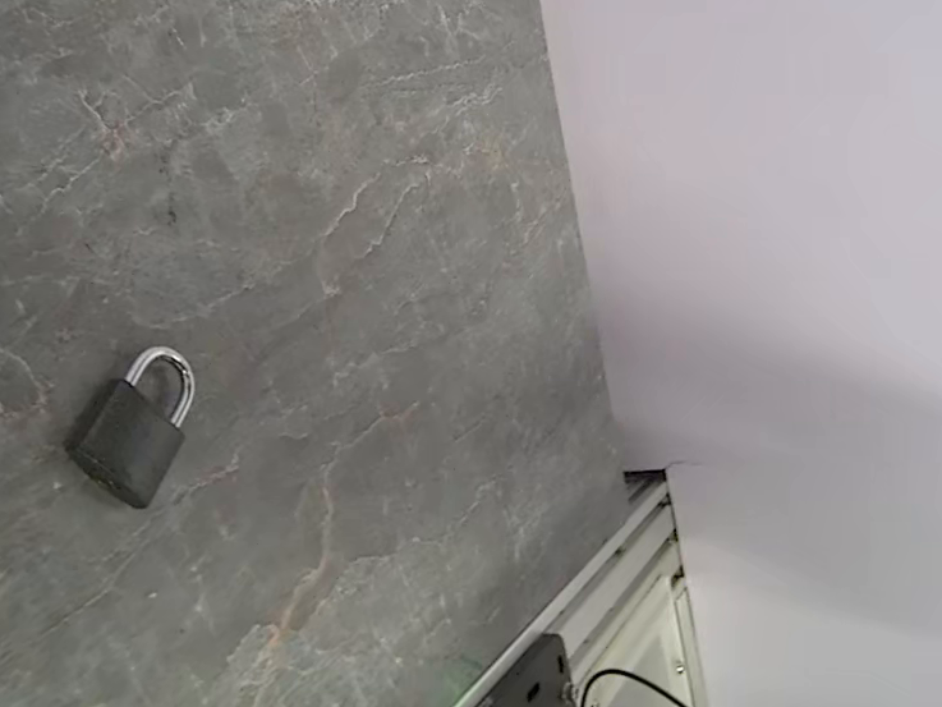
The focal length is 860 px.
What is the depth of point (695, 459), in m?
0.670
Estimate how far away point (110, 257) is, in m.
0.297
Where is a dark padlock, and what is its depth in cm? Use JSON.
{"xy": [127, 440], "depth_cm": 28.2}
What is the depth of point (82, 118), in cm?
29.2
